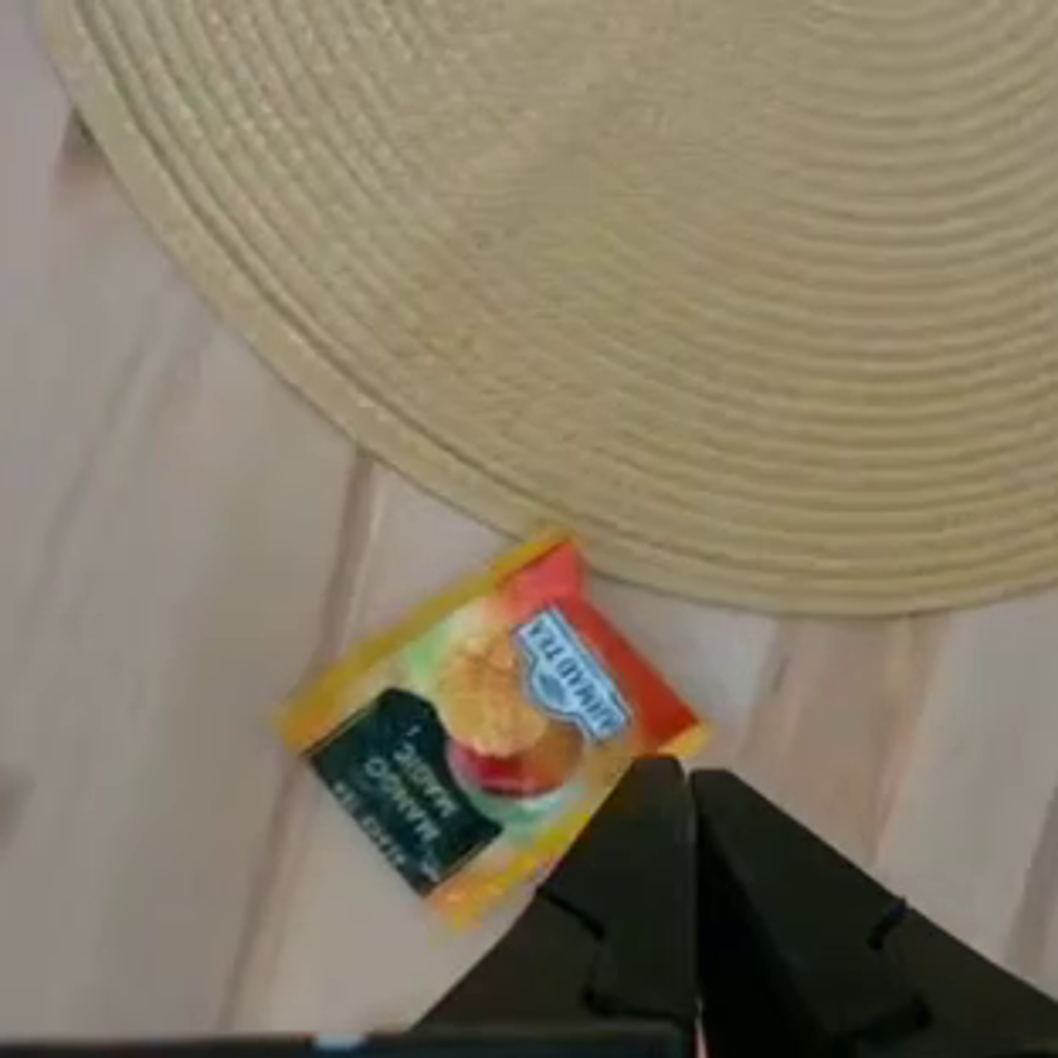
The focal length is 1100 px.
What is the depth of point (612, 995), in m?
0.062
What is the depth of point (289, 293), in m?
0.266
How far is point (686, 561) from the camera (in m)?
0.298
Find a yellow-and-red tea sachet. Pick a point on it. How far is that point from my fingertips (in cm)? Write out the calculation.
Where the fingertips would meet: at (701, 812), depth ≈ 11.0 cm
Yellow-and-red tea sachet: at (473, 730), depth ≈ 27.1 cm
Ahead = object depth - fingertip depth = 27.1 - 11.0 = 16.1 cm
Right of the fingertips ≈ -4.1 cm
Down from the fingertips ≈ 0.8 cm
Straight-line distance = √(ahead² + right² + down²) = √(16.1² + (-4.1)² + 0.8²) = 16.6 cm
